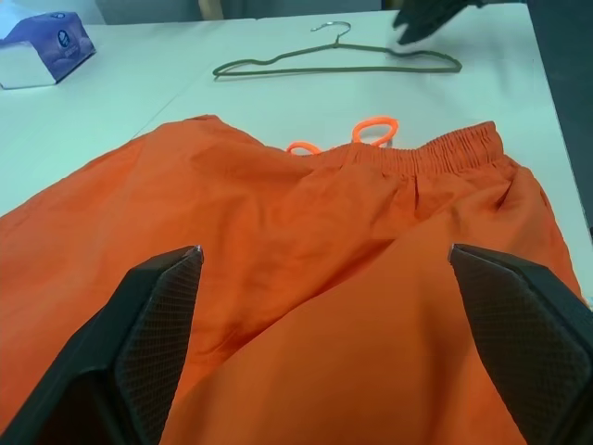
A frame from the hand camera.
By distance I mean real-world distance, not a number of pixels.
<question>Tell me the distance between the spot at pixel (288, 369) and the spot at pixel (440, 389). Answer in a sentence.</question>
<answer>As the crow flies, the spot at pixel (288, 369) to the spot at pixel (440, 389) is 5.6 cm.</answer>
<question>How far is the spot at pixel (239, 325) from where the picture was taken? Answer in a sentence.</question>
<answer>The camera's distance to the spot at pixel (239, 325) comes out to 16.8 cm.</answer>
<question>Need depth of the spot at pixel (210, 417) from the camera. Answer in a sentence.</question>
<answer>The estimated depth of the spot at pixel (210, 417) from the camera is 13.3 cm.</answer>
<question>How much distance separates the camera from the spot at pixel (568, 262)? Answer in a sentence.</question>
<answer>Along the camera's viewing axis, the spot at pixel (568, 262) is 17.8 cm out.</answer>
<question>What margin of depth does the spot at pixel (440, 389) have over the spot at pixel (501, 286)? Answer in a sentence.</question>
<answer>From the viewpoint, the spot at pixel (440, 389) is farther than the spot at pixel (501, 286) by approximately 5.3 cm.</answer>
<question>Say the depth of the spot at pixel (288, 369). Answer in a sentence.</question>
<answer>The distance from the camera to the spot at pixel (288, 369) is 14.0 cm.</answer>
